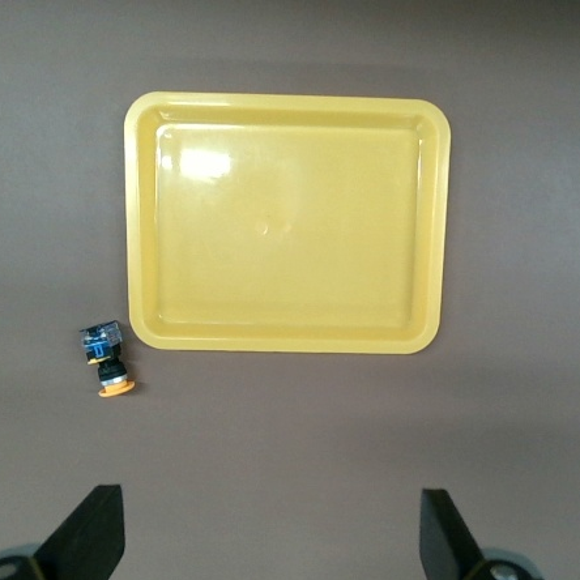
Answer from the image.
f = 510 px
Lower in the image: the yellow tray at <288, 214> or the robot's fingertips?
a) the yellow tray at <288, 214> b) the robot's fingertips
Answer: b
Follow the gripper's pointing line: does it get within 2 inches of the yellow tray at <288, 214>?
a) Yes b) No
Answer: b
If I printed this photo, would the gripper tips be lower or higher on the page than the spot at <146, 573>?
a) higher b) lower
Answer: a
